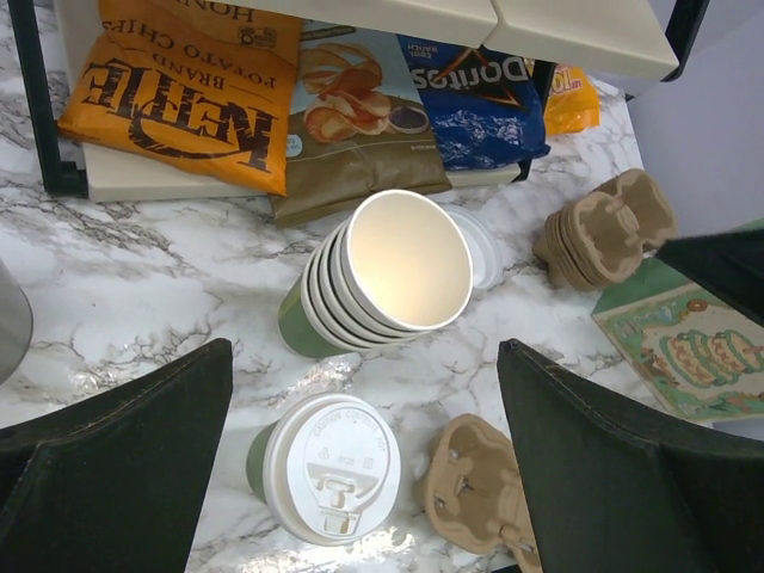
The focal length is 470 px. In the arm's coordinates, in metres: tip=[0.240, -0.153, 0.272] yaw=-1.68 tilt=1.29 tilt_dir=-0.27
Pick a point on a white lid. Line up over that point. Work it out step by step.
White lid: pixel (484, 250)
Spot straight below the gripper: (213, 421)
Error right in the picture: about 0.234 m
Error up in the picture: about 0.178 m
Picture right, in the arm's axes = (cos(yaw), sin(yaw)) = (cos(-1.68), sin(-1.68)) = (-0.109, -0.994)
Picture up, in the arm's axes = (-sin(yaw), cos(yaw)) = (0.994, -0.109)
Move = error right * picture right + error up * picture up = 0.234 * (-0.109, -0.994) + 0.178 * (0.994, -0.109) = (0.151, -0.252) m
Target = tip + move = (0.240, -0.153) + (0.151, -0.252) = (0.391, -0.405) m
Length of the move = sqrt(0.151^2 + (-0.252)^2) = 0.294 m
Lined up before the move (within 0.02 m)? 0.294 >= 0.02, so no
